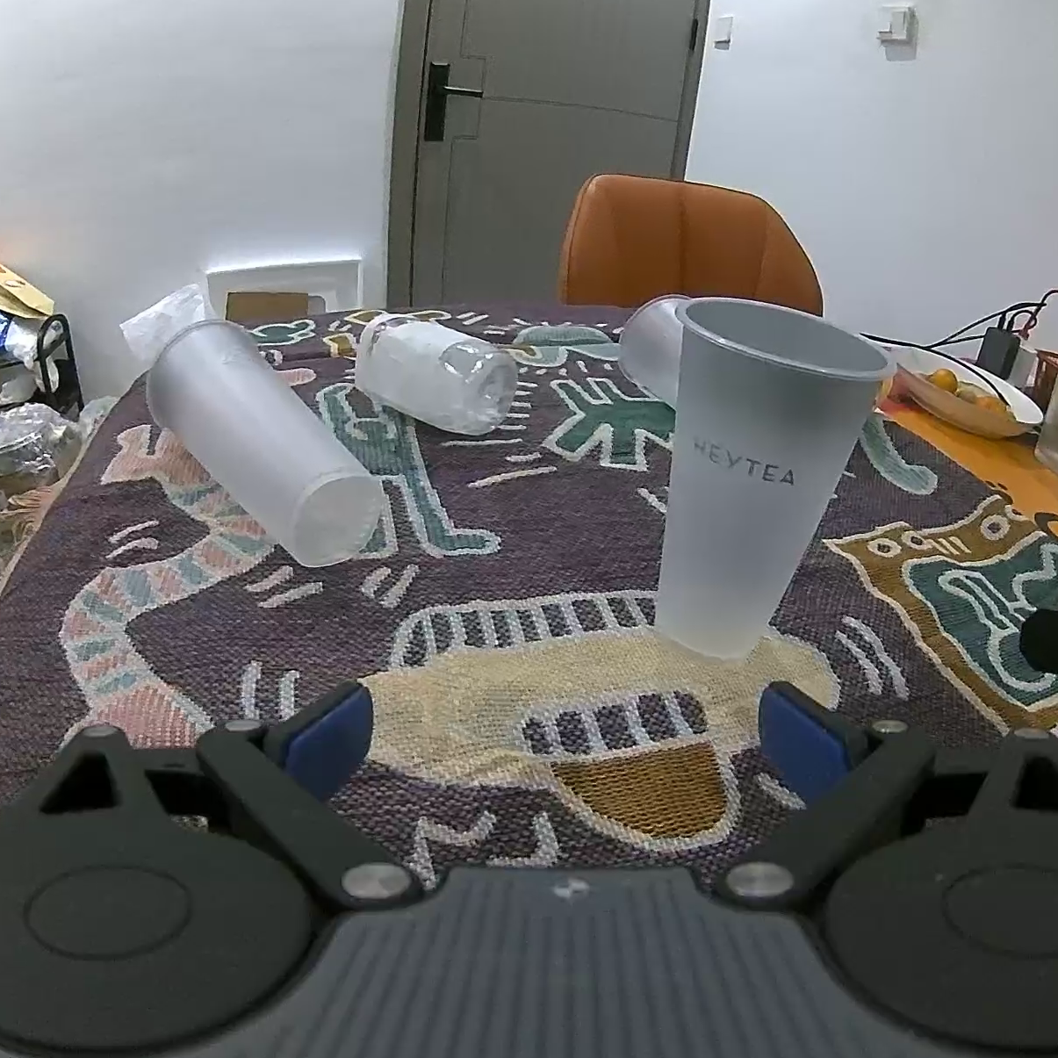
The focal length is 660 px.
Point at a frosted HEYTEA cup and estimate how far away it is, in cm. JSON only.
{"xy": [756, 475], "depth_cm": 22.3}
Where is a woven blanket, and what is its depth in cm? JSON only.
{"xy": [488, 589], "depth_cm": 31.4}
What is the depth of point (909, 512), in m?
0.427
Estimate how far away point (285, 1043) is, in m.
0.036
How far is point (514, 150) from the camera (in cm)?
158.9
